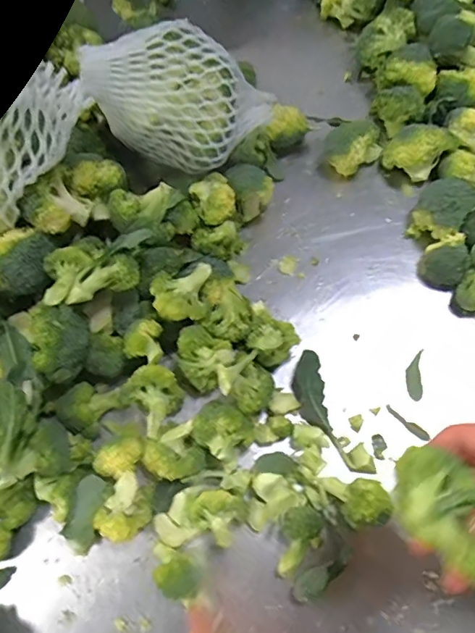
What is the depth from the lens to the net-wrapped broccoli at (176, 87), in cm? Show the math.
Edge pixels: (86, 45), (214, 169)
Physical span across the line of sight: about 16.4 cm
Apparent span = sqrt((214 - 86)^2 + (169 - 45)^2) = 178 px
Focal length: about 480 px
Distance from the camera = focal length * physical span / apparent span = 480 * 16.4 / 178 = 44.2 cm
